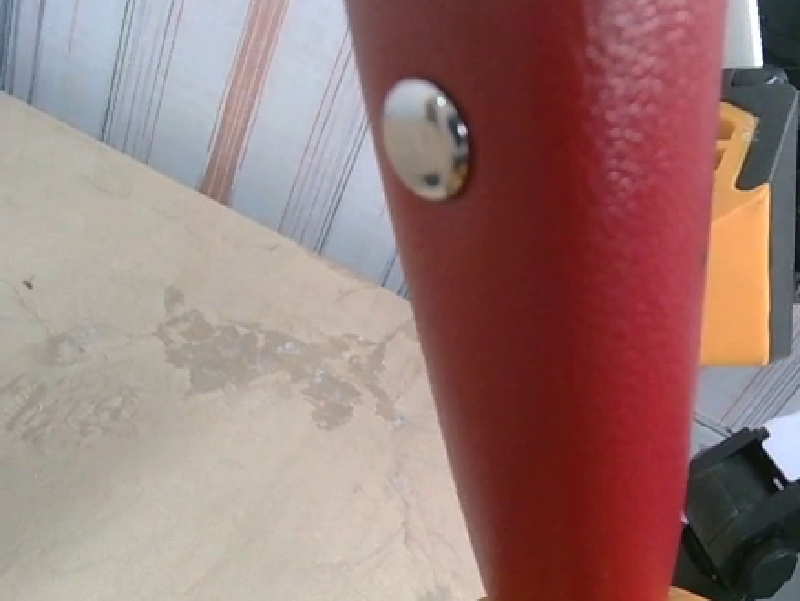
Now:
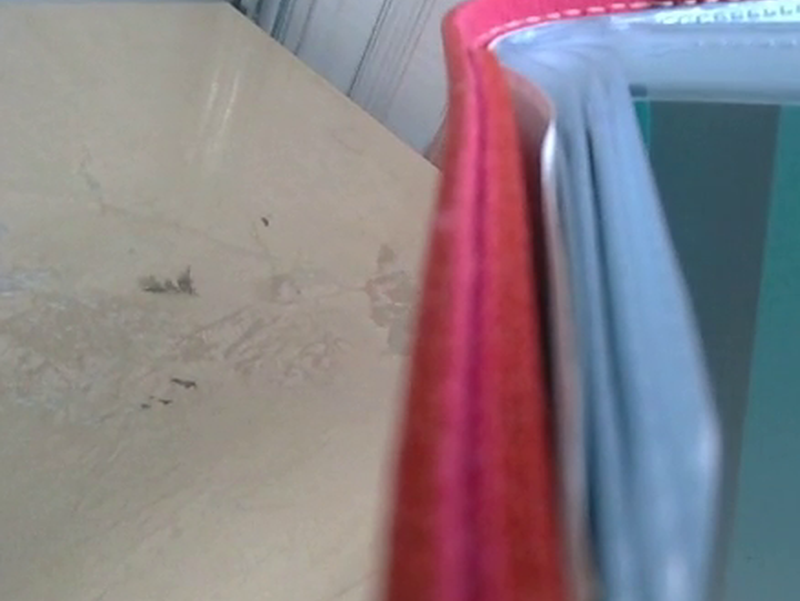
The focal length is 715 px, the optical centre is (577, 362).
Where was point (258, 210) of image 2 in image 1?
[17, 274]
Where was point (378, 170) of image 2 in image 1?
[150, 212]
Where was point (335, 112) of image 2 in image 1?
[88, 159]
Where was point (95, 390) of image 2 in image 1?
out of view
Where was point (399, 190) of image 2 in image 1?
[176, 229]
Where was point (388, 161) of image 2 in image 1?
[158, 202]
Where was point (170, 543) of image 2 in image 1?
out of view
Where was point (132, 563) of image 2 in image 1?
out of view
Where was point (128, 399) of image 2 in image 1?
out of view
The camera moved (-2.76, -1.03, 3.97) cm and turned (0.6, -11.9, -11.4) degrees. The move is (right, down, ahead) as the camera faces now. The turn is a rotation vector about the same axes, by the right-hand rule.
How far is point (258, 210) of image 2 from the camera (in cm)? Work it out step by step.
In image 1: (17, 274)
Lens distortion: too large to triangulate
Depth ≈ 49.9 cm
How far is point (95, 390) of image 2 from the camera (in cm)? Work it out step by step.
In image 1: out of view, so can't triangulate
Depth ≈ 34.4 cm
